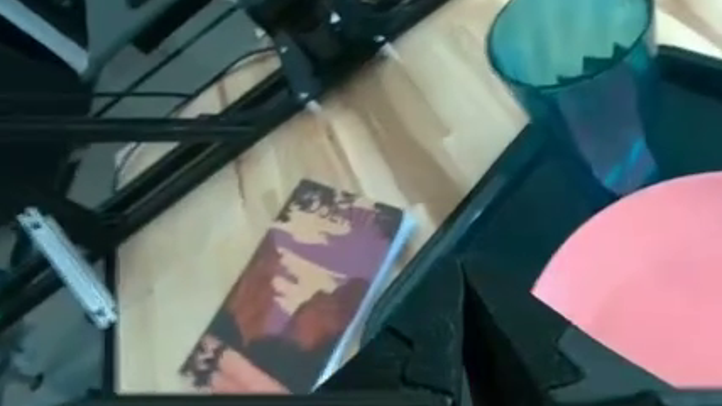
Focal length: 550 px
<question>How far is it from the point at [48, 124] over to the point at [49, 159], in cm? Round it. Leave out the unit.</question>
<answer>11</answer>
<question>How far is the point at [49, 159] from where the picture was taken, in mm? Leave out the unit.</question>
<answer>673</answer>
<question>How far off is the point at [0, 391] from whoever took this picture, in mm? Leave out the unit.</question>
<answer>1455</answer>
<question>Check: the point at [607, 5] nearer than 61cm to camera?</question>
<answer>yep</answer>
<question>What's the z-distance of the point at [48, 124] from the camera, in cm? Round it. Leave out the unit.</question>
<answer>58</answer>
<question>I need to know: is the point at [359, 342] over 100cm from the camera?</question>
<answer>nope</answer>
